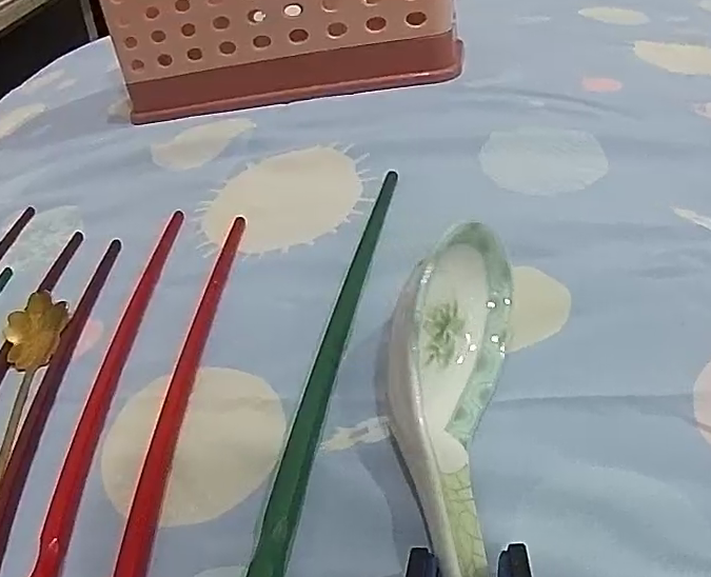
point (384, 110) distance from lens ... 292 mm.
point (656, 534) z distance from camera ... 118 mm.
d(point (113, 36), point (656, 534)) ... 347 mm.
